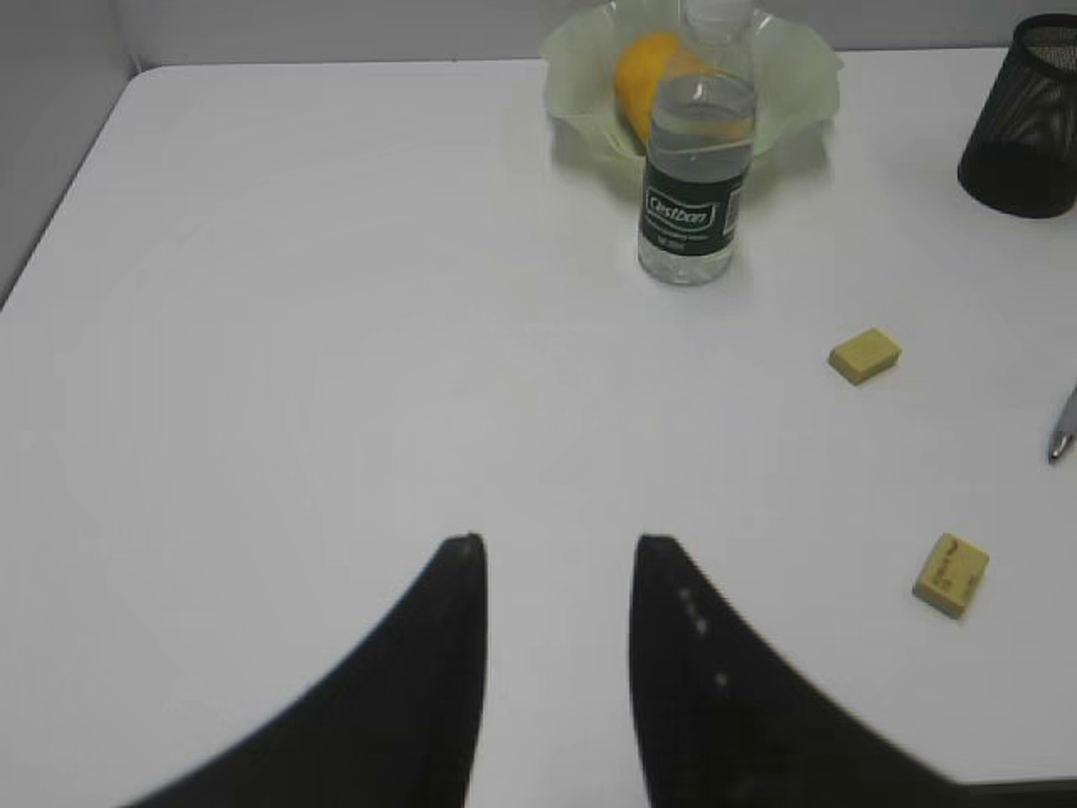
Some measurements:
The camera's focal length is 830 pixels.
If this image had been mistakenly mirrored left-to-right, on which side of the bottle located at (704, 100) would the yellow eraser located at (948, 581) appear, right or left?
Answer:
left
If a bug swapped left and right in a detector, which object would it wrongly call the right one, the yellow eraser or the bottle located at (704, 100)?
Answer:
the bottle
